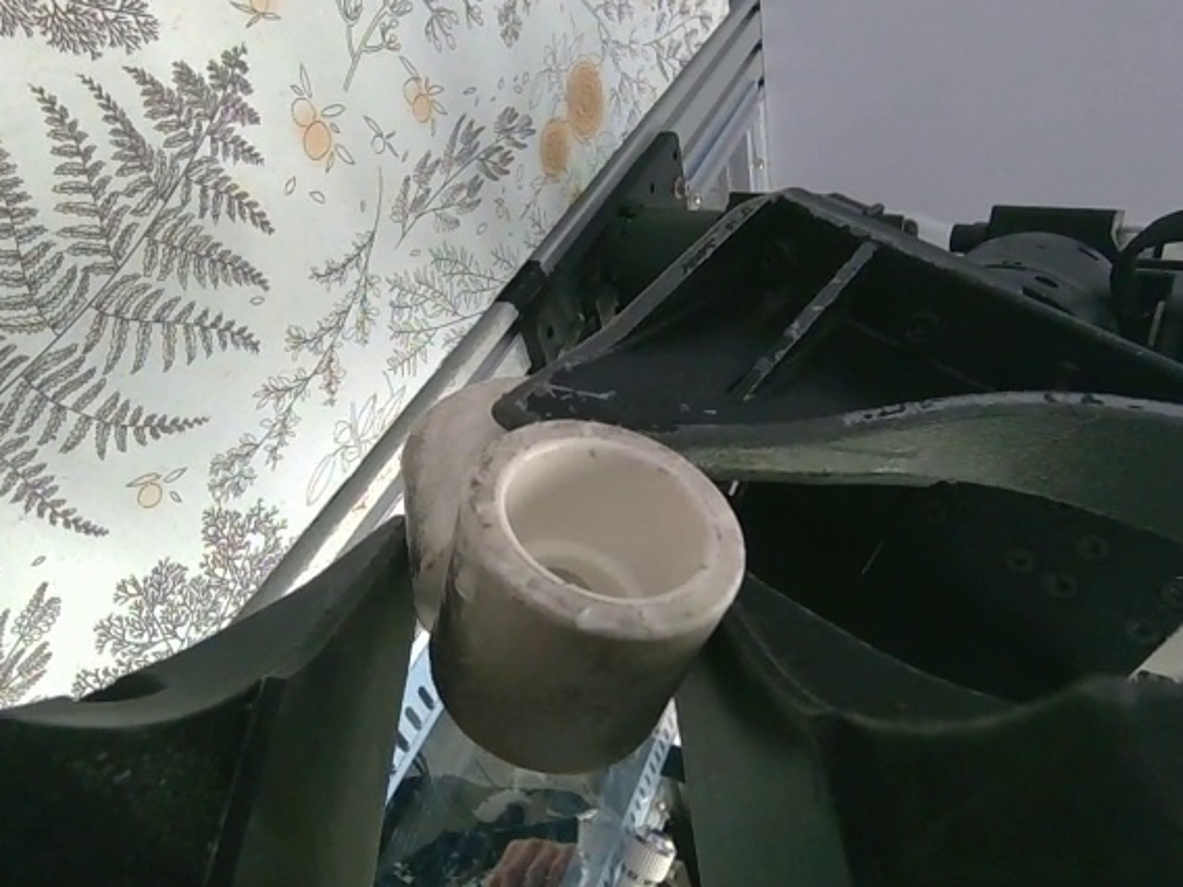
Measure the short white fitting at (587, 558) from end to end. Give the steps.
Actual size ≈ 4.5 cm
Edge pixels: (475, 739), (659, 444)
Size in the image = sqrt((659 - 475)^2 + (739 - 444)^2) = 348 px
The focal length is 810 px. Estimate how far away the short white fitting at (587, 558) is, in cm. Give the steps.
Depth = focal length * actual size / size in the image = 810 * 4.5 / 348 = 10.5 cm
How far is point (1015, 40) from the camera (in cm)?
58.5
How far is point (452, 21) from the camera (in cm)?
31.6
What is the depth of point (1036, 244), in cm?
23.3
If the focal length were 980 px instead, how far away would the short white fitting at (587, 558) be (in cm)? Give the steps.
Depth = focal length * actual size / size in the image = 980 * 4.5 / 348 = 12.7 cm
